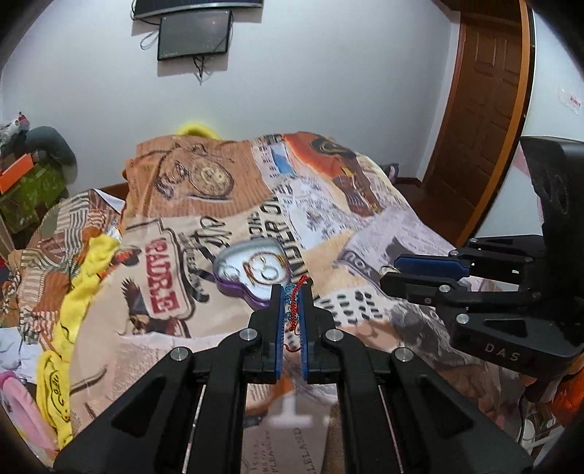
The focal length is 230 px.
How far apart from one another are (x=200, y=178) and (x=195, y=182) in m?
0.02

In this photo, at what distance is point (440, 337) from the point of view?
7.53 inches

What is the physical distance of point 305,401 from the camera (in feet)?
0.49

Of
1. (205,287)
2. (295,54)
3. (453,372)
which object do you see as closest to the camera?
(453,372)

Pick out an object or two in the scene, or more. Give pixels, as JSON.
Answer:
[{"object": "limp red cord bracelet", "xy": [295, 306]}]

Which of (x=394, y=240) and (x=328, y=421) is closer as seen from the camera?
(x=328, y=421)

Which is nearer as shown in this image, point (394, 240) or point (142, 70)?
point (394, 240)

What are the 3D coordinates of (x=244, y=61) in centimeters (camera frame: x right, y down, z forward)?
(-27.4, -98.7, 97.4)

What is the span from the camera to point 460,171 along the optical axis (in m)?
1.47

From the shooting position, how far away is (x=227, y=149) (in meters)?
0.68

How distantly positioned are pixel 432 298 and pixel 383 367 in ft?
0.23

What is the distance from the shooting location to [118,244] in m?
0.38

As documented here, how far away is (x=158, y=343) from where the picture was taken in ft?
0.65

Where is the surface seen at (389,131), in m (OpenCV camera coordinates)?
(0.797, -0.854, 1.578)

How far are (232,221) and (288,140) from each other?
0.45 m

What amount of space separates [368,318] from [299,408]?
120mm

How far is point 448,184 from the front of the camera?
5.352 feet

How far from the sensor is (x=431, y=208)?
5.750ft
